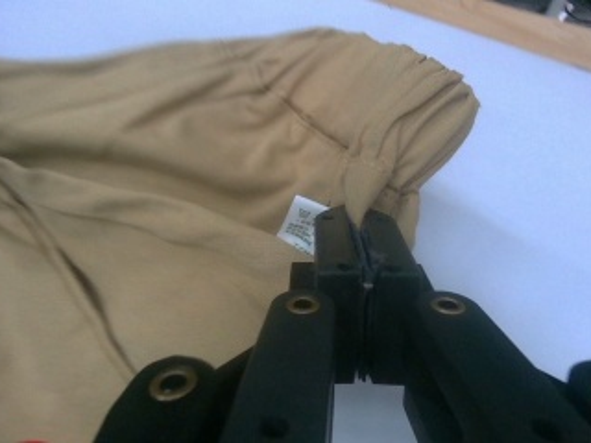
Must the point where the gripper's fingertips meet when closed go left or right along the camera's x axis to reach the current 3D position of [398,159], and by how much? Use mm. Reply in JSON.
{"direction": "right", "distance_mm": 24}

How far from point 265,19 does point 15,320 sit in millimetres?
271

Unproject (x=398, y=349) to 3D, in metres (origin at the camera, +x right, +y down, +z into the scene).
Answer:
(0.020, 0.025, 0.079)

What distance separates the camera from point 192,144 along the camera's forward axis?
0.197 m

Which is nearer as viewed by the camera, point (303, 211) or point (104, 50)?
point (303, 211)

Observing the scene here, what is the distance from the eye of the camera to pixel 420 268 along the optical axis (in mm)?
83

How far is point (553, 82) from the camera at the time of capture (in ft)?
0.844

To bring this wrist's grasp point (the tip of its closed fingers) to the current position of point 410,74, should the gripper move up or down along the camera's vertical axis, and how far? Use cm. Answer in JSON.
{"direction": "up", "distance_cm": 6.7}

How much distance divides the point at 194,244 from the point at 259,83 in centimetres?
9.5

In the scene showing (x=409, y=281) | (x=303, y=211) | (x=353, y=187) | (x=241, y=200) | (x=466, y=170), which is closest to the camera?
(x=409, y=281)

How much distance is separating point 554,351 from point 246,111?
0.582 ft

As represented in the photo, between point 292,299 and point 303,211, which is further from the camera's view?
point 303,211

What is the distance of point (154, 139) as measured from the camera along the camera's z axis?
0.197m

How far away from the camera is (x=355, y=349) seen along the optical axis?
0.081 m

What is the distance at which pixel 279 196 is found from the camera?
0.604ft

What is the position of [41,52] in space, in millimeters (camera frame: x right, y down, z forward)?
(-191, -127, 307)

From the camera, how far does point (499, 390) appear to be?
5.1 cm

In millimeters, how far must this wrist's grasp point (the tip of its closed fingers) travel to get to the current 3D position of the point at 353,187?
28

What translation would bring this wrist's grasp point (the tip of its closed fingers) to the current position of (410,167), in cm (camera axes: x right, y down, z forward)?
(2.8, -2.6, 3.2)

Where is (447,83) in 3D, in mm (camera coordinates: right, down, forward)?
(58, -53, 151)

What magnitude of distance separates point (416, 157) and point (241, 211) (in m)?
0.081

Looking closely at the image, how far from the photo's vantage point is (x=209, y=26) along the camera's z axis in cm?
31.7

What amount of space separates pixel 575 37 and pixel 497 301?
278 mm

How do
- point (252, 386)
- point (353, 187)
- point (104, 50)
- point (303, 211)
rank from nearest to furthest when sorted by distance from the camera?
point (252, 386) → point (353, 187) → point (303, 211) → point (104, 50)

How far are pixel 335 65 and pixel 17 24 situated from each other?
0.961 ft

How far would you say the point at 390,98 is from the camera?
160 millimetres

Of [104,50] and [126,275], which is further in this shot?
[104,50]
